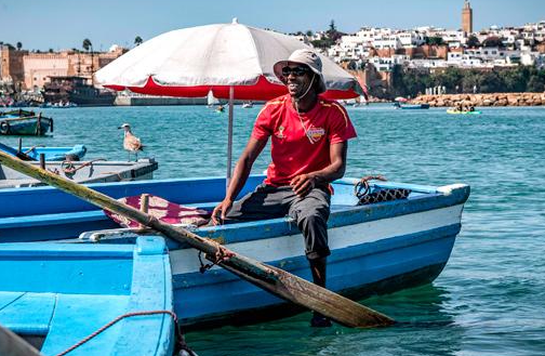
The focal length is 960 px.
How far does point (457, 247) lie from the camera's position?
487 inches

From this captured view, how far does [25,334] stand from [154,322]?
72 cm

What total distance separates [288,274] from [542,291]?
14.0 ft

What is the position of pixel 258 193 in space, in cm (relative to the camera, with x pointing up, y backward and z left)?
(-12, -734, 10)

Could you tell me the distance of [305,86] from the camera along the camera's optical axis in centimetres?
685

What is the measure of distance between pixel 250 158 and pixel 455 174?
20.7m

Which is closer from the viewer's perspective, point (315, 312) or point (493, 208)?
point (315, 312)

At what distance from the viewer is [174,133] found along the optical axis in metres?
61.5

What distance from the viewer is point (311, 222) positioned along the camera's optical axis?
265 inches

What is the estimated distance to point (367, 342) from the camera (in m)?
7.35

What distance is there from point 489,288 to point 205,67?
13.6 feet

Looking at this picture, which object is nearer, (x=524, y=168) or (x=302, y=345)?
(x=302, y=345)

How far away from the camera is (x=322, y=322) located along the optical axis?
24.1 ft

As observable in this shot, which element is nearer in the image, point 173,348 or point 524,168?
point 173,348

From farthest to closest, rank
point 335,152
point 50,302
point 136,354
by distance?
point 335,152
point 50,302
point 136,354

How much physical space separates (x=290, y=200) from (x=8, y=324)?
3.48 meters

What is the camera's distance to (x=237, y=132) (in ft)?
213

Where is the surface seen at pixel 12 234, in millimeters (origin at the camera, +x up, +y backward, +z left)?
(-444, -7540, 2054)

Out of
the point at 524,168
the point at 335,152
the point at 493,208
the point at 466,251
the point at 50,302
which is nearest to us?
the point at 50,302

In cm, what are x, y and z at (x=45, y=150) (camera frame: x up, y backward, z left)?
(47, -1648, 391)

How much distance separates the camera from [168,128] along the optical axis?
72446 millimetres

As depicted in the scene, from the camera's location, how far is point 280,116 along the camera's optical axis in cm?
696

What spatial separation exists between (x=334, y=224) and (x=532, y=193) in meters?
14.0
